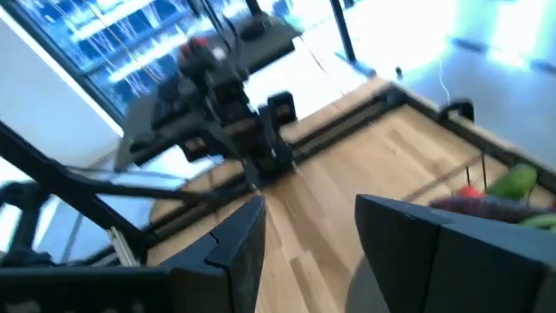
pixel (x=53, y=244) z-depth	2.50 m
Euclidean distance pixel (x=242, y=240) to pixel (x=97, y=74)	3.76 m
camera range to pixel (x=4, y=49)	2.73 m
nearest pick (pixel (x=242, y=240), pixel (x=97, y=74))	Pixel (x=242, y=240)
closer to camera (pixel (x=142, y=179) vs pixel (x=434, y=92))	Pixel (x=142, y=179)
